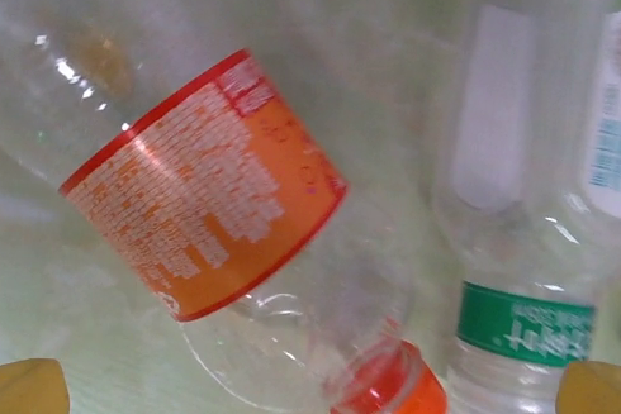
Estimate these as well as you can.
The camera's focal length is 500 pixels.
Input: To crop the orange-labelled bottle at pixel 204,189 out of this picture while leaving the green-labelled bottle at pixel 527,277 in, which edge, left or right, should the crop come from?
Output: left
Input: If the arm picks up objects in order from the left of the image to the right, which does it grab first, the green-labelled bottle at pixel 527,277 or the orange-labelled bottle at pixel 204,189?
Output: the orange-labelled bottle
Input: If the orange-labelled bottle at pixel 204,189 is ranked as more distant from the camera than the green-labelled bottle at pixel 527,277, is that ranking wrong or correct?
Output: wrong
Input: If the orange-labelled bottle at pixel 204,189 were moved to exactly where the green-labelled bottle at pixel 527,277 is, would it look smaller in the photo?
Output: yes
